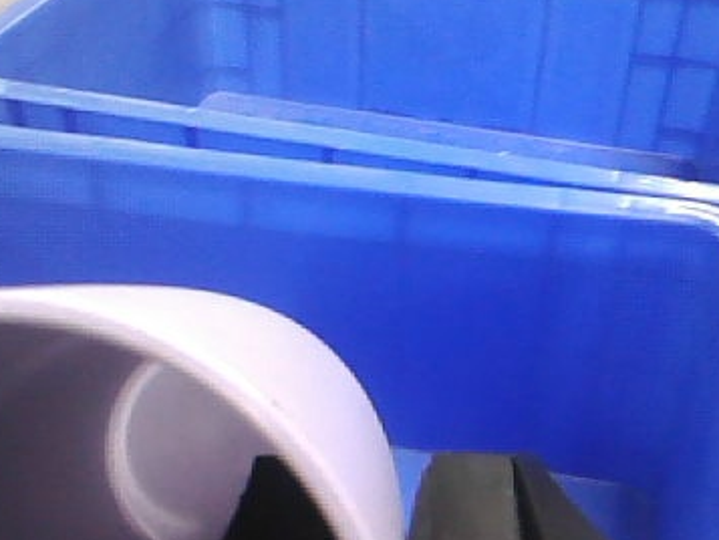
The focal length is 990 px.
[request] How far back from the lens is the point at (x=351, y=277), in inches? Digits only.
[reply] 17.1
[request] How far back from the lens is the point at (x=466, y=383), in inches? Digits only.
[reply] 18.0
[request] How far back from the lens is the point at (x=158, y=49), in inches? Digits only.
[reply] 27.0
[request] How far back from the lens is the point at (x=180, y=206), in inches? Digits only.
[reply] 17.0
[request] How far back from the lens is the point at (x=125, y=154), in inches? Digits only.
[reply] 16.7
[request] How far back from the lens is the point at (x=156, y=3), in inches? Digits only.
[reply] 26.5
